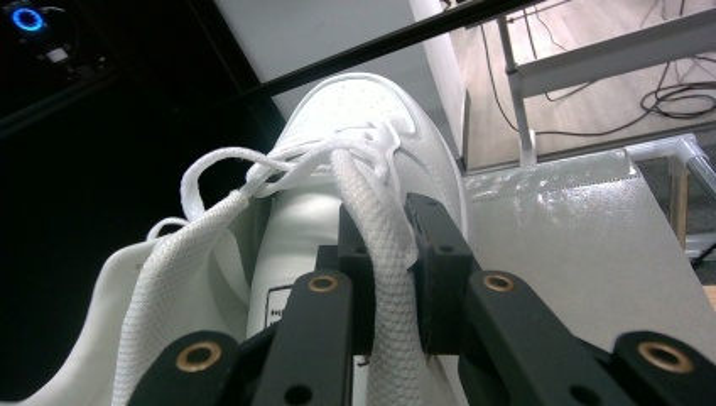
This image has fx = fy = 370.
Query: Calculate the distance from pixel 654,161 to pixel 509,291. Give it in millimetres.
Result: 250 millimetres or so.
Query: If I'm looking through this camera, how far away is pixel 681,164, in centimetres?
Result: Roughly 23.5 centimetres.
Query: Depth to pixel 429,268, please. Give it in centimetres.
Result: About 7.7 centimetres from the camera.
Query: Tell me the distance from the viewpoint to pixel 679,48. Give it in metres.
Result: Roughly 1.323 metres from the viewpoint.
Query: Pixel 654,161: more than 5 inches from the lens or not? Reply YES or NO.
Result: YES
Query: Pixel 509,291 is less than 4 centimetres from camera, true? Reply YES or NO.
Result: NO
